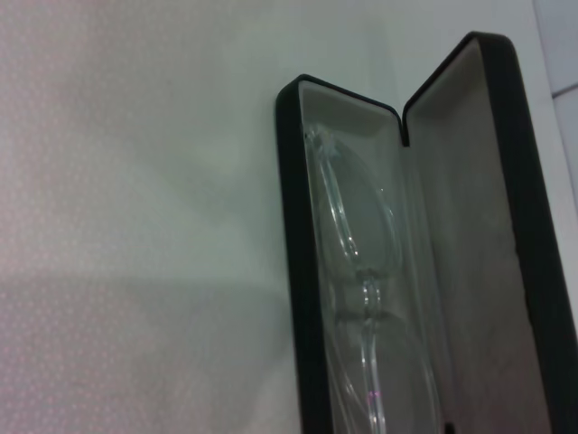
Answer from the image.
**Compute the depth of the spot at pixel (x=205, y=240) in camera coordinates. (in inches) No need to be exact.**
8 inches

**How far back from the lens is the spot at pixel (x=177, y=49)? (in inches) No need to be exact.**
8 inches

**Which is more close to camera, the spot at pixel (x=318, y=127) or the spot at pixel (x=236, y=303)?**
the spot at pixel (x=236, y=303)

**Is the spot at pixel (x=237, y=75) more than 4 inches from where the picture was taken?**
yes

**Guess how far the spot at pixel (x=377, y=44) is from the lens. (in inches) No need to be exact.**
11 inches

